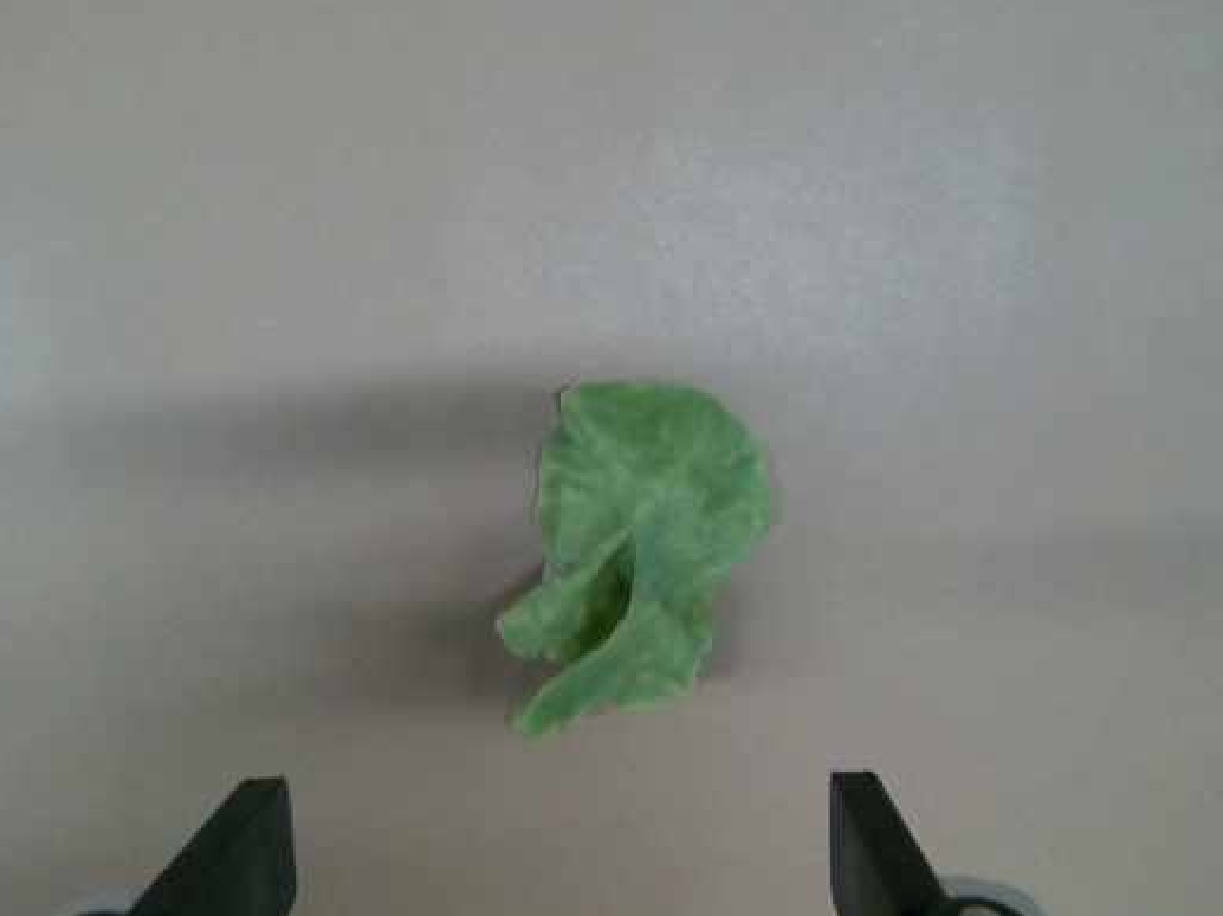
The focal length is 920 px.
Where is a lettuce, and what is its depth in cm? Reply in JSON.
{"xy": [656, 502], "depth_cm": 31.1}
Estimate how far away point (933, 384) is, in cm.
32.5
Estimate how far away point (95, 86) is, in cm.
31.1
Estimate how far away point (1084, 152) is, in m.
0.315
